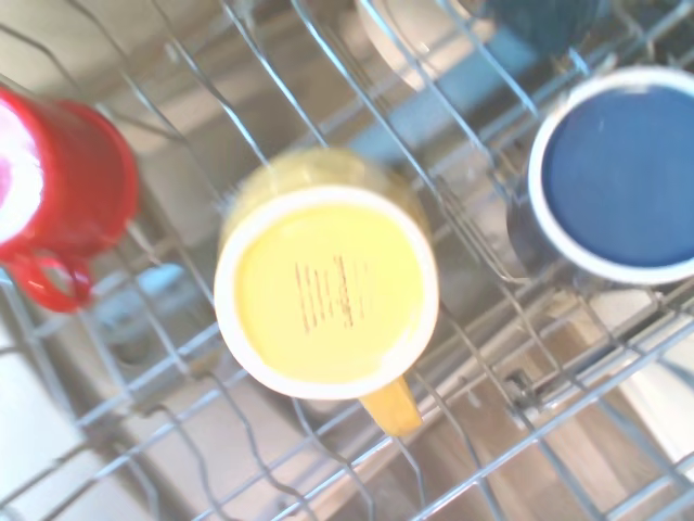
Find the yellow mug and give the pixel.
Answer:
(325, 288)

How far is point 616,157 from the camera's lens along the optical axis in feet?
0.859

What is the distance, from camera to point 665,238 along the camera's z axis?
259mm

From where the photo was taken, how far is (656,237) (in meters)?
0.259

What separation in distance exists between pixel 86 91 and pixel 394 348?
242mm

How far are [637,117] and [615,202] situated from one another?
35 mm

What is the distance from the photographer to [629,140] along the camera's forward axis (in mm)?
262

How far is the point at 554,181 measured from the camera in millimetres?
262

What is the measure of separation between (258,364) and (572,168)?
14.5 cm

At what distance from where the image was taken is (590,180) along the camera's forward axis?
0.262 metres

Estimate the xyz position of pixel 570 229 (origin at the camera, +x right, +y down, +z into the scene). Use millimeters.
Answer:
(86, -14, 261)

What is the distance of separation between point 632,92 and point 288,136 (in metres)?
0.186

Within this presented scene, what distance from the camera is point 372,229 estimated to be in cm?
23.6

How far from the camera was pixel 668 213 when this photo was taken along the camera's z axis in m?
0.260

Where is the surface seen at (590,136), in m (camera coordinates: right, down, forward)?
(0.094, -0.051, 0.262)
